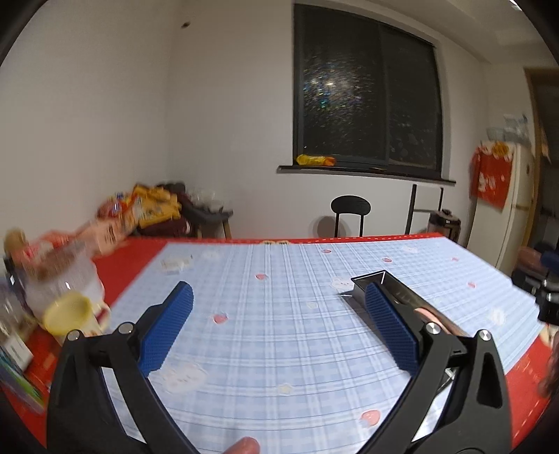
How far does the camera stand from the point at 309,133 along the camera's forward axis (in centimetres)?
140.1

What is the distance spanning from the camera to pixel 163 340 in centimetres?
7.2

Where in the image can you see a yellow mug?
(73, 314)

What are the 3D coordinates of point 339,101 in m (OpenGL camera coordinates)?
(0.435, 0.898, -1.346)

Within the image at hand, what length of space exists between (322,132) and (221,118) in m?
0.697

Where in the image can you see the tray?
(370, 279)

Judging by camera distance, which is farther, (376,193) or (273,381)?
(376,193)

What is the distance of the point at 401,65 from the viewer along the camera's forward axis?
4.072 ft

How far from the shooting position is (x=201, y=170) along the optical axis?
1310 mm

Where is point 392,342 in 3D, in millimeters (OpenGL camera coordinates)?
(47, -49, -71)

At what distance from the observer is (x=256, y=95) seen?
3.978 ft

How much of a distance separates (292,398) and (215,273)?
0.355 meters

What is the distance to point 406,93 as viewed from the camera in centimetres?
133.5

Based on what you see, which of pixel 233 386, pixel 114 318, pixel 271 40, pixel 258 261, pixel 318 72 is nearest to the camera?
pixel 233 386

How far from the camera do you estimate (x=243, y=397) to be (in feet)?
0.672

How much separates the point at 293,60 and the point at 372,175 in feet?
3.285

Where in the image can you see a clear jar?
(59, 276)

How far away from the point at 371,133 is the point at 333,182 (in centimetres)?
53.3

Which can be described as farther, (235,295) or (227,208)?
(227,208)

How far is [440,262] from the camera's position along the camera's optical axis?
20.57 inches
